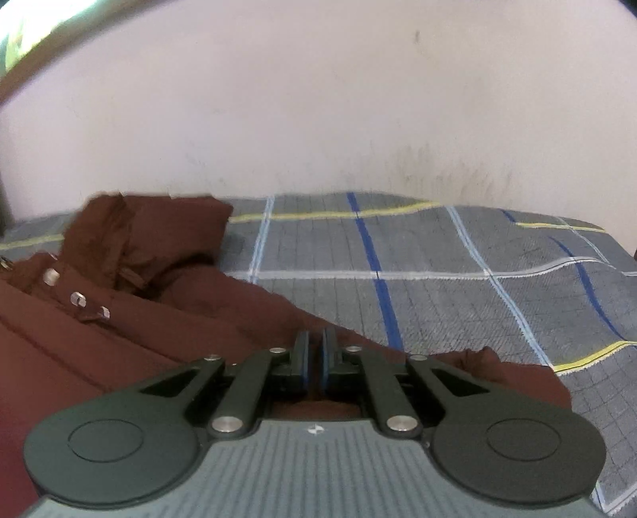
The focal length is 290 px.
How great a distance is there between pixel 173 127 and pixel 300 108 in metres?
0.20

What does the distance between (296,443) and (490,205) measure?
0.49 m

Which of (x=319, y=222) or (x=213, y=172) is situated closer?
(x=319, y=222)

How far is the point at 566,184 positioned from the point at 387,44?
40.3 centimetres

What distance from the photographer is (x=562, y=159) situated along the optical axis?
1.222ft

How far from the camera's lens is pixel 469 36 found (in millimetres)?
291

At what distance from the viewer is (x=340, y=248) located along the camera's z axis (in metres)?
0.28

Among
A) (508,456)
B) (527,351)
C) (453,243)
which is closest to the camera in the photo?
(508,456)

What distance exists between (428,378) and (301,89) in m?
0.39

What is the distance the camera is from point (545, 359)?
6.15 inches

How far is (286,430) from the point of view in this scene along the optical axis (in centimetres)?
5.4

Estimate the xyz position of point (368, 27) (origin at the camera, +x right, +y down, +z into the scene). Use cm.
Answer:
(6.9, -31.7, 30.1)

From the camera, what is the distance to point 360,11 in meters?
0.29

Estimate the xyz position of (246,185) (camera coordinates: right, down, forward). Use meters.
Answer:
(-0.108, -0.124, 0.437)

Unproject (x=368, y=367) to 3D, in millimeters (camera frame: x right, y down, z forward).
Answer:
(15, 29, 83)

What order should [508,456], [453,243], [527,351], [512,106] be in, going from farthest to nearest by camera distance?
[512,106]
[453,243]
[527,351]
[508,456]

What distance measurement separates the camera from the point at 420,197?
42.8 cm

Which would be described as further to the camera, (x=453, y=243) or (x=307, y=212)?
(x=307, y=212)

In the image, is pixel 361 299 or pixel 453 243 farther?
pixel 453 243

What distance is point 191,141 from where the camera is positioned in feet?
1.31

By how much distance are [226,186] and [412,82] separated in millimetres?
315

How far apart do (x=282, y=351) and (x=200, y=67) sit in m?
0.42

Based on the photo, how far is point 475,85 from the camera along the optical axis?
33.2 centimetres
